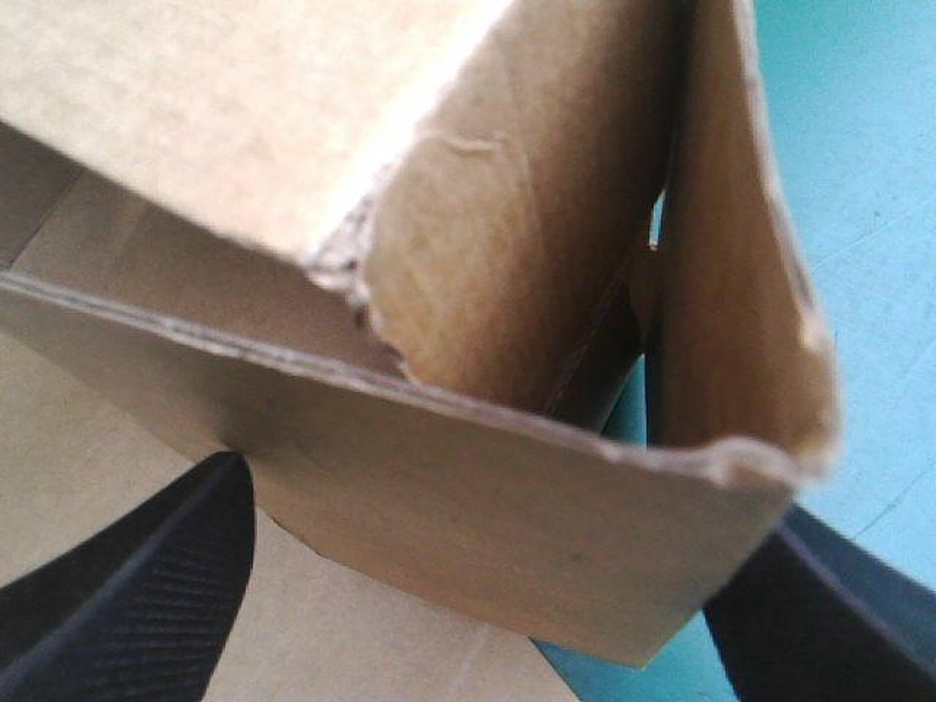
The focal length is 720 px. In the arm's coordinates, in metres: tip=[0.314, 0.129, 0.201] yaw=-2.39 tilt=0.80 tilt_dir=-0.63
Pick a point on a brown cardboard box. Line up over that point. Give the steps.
Brown cardboard box: at (342, 249)
Spot straight below the gripper: (539, 574)
Error right in the image ≈ -0.002 m
Error up in the image ≈ 0.013 m
Image right, in the arm's axes = (cos(yaw), sin(yaw)) = (cos(-2.39), sin(-2.39)) = (-0.731, -0.683)
Image up, in the arm's axes = (-sin(yaw), cos(yaw)) = (0.683, -0.731)
Move = error right × image right + error up × image up = -0.002 × (-0.731, -0.683) + 0.013 × (0.683, -0.731) = (0.010, -0.008) m
New position = tip + move = (0.314, 0.129) + (0.010, -0.008) = (0.324, 0.121) m
Length of the move = √(0.010² + (-0.008)²) = 0.013 m
Lined up already (within 0.02 m)? 0.013 < 0.02, so yes
